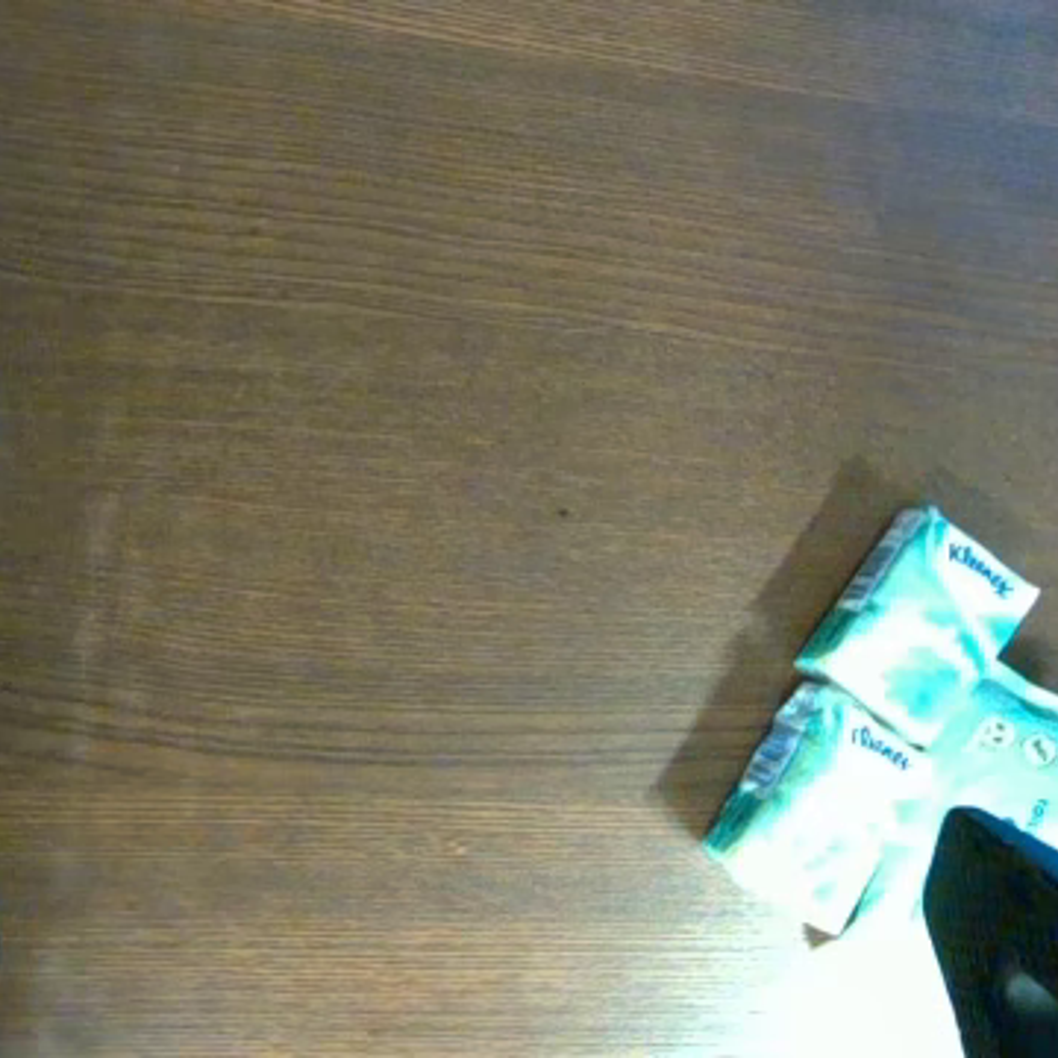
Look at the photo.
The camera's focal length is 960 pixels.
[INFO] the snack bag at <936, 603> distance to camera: 34.4 cm
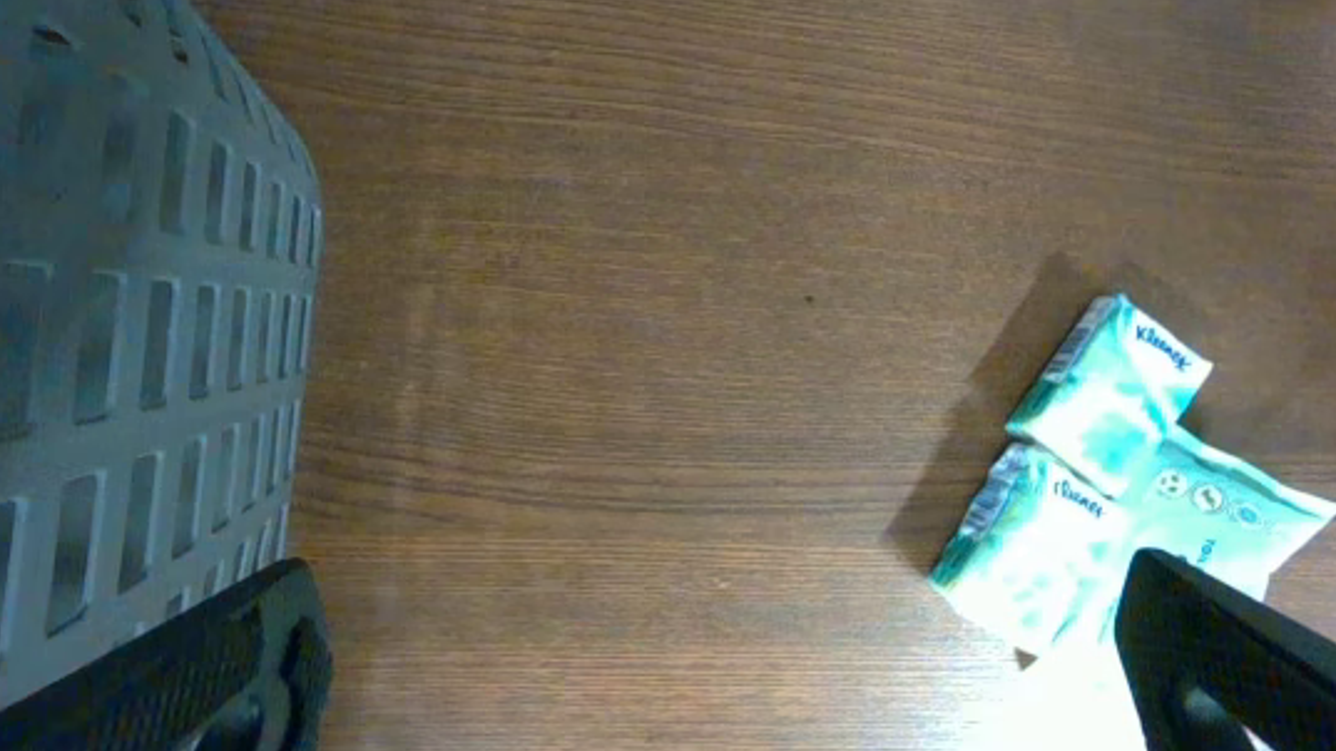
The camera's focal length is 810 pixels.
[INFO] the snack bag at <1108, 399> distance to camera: 34.4 cm
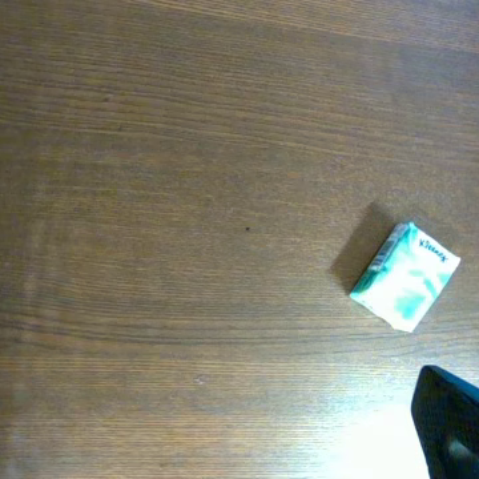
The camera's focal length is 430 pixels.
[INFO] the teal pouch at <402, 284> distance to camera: 34.1 cm
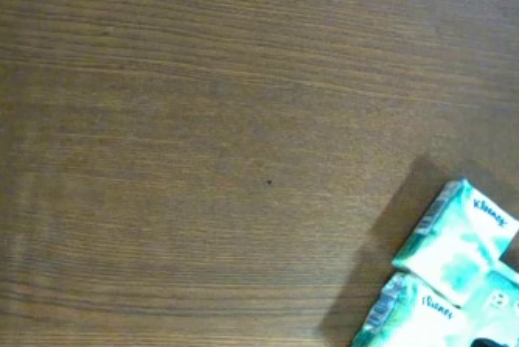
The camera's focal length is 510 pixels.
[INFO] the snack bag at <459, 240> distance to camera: 34.4 cm
